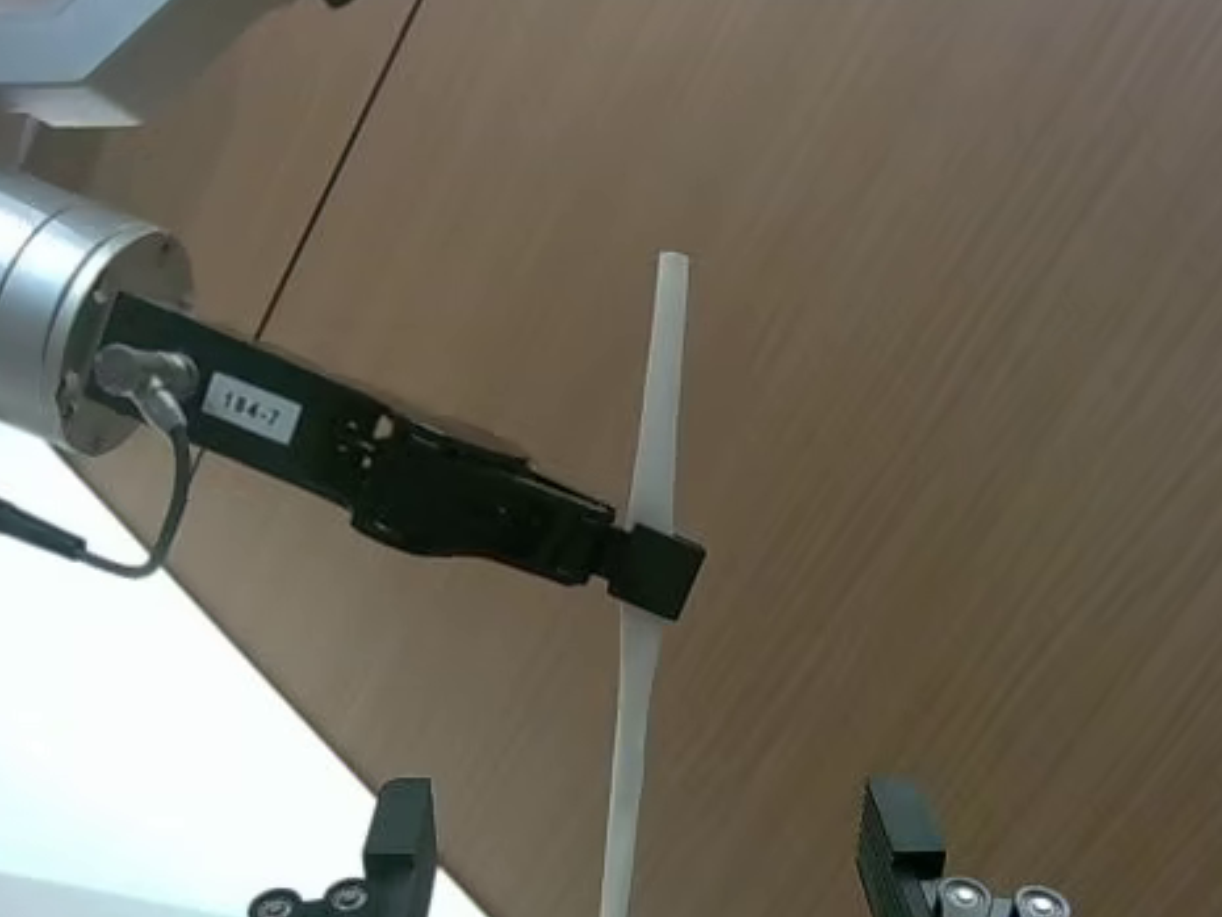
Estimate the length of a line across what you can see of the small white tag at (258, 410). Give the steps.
True size ≈ 2.1 cm
Opposite edges: (209, 390), (296, 426)
Size in pixels = sqrt((296 - 209)^2 + (426 - 390)^2) = 94 px
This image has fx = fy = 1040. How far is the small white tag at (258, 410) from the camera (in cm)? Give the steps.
Distance = focal length * true size / size in pixels = 1040 * 2.1 / 94 = 23.2 cm
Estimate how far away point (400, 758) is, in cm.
61.7
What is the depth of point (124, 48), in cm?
22.6
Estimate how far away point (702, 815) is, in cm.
51.3
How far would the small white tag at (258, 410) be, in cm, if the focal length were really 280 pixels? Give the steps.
Distance = focal length * true size / size in pixels = 280 * 2.1 / 94 = 6.3 cm
